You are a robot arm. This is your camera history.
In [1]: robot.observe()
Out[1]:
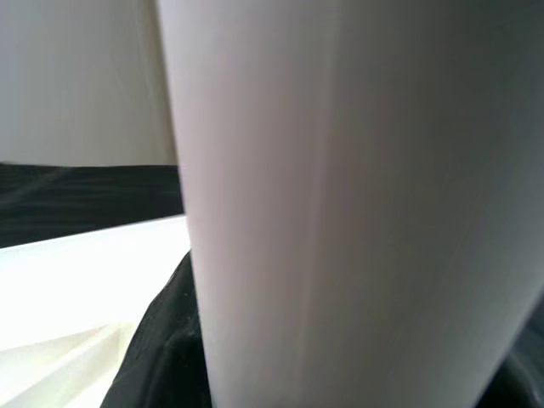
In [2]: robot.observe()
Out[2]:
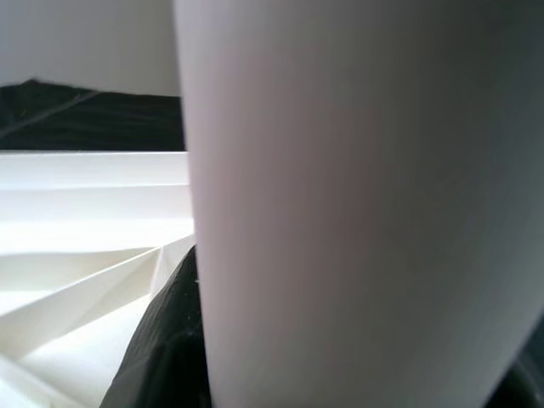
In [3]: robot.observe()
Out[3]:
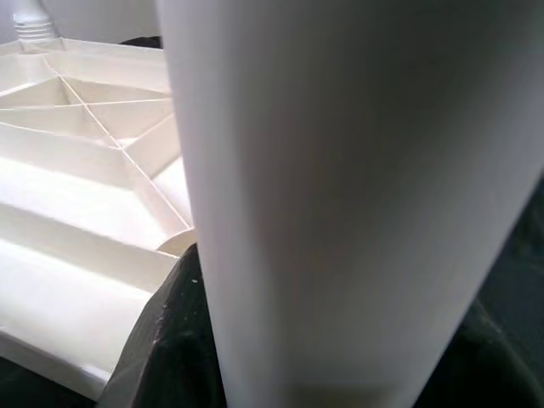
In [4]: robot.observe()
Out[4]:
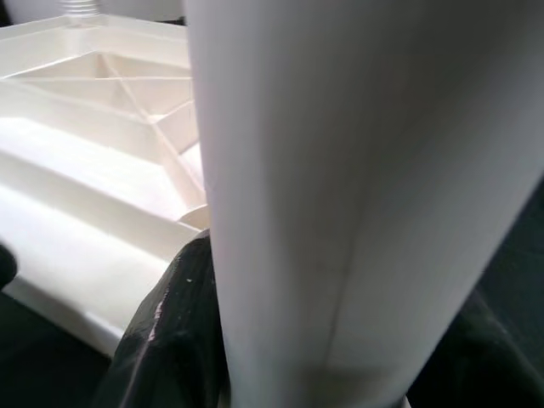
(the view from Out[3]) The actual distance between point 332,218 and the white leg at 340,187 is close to 5 millimeters.
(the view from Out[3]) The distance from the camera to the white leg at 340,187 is 50 millimeters.
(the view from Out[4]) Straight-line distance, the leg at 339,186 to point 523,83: 25 millimeters.
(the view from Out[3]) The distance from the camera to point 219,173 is 57 millimeters.
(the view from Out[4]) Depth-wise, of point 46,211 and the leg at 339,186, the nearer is the leg at 339,186.
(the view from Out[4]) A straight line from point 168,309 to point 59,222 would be 188 millimeters long.
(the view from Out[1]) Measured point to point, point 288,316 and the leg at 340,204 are 22 millimeters apart.
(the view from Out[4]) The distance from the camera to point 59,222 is 210 millimeters.
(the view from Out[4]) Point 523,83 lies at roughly 42 millimeters from the camera.
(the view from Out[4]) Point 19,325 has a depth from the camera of 168 millimeters.
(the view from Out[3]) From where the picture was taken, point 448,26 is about 41 millimeters away.
